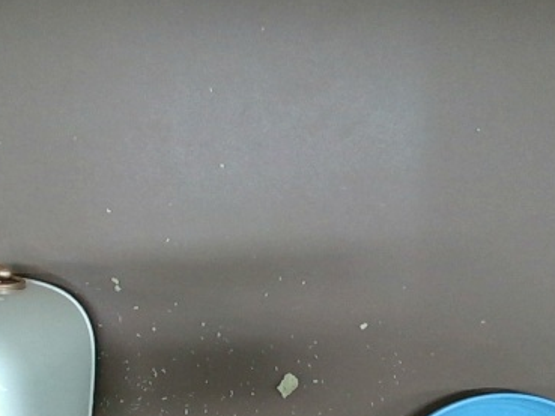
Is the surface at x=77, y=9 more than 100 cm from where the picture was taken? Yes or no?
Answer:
No
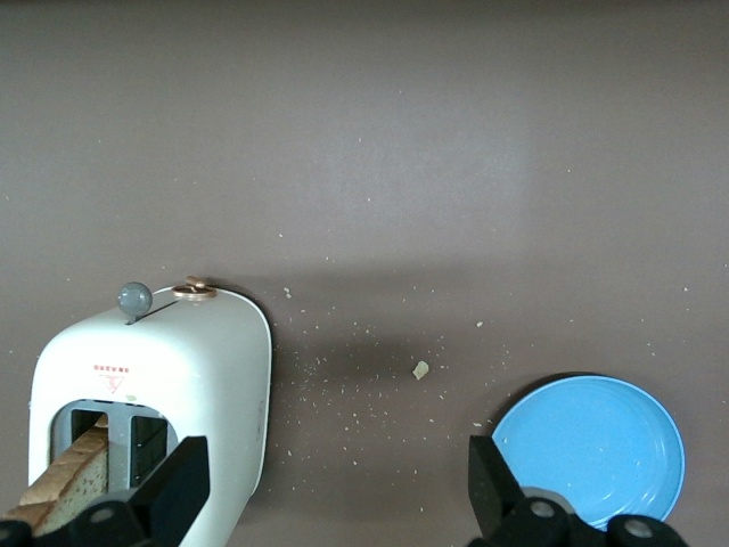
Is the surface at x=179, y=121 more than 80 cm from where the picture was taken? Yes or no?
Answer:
No
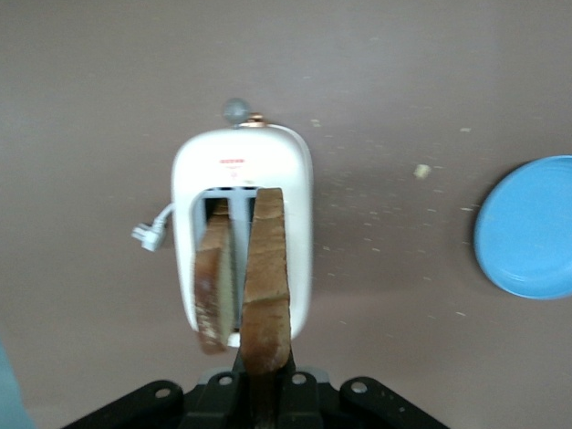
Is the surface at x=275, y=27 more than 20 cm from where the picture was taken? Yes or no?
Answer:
Yes
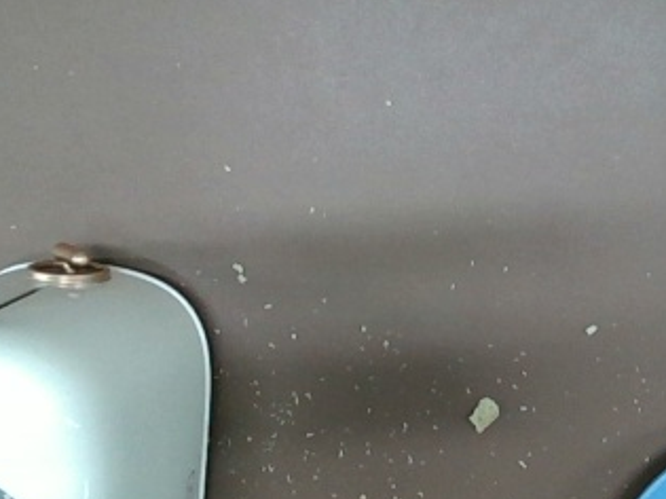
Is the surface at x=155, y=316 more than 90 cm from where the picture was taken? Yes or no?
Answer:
No
